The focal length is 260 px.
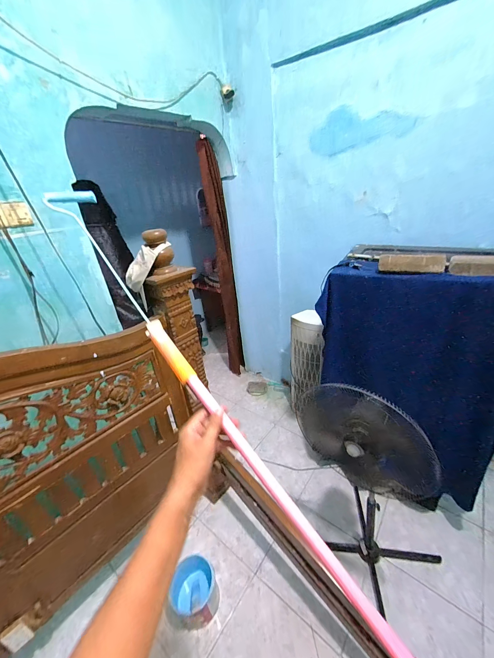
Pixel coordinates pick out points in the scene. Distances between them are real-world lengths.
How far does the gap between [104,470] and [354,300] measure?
4.077ft

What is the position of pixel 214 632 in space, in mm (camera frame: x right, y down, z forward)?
(-130, 1213, 1030)

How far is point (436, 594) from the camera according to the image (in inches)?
41.64

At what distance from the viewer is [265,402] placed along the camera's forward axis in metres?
2.17

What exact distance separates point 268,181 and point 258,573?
2120 mm

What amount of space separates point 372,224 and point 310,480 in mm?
1535

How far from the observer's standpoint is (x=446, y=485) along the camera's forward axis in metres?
1.23

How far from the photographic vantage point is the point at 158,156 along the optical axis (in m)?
2.36

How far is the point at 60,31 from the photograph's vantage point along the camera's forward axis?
96.8 centimetres

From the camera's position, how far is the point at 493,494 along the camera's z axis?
4.352ft

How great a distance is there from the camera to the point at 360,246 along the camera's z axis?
4.549 ft

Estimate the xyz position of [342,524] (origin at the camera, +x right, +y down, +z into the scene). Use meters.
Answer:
(0.482, 0.991, 1.307)

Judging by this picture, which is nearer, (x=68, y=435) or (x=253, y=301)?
(x=68, y=435)

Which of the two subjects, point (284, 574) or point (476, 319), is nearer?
point (476, 319)

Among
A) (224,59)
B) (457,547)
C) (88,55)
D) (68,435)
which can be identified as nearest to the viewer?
(68,435)

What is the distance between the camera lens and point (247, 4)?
4.303 feet

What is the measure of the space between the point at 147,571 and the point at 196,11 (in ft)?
6.94

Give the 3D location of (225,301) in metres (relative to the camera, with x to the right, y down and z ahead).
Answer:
(-0.192, -0.244, 2.294)

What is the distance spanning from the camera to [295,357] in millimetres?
1791

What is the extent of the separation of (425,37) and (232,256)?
1458 millimetres

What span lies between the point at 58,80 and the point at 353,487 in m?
2.37

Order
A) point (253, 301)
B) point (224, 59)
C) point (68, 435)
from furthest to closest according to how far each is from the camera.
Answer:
point (253, 301)
point (224, 59)
point (68, 435)

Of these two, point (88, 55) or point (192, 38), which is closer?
point (88, 55)
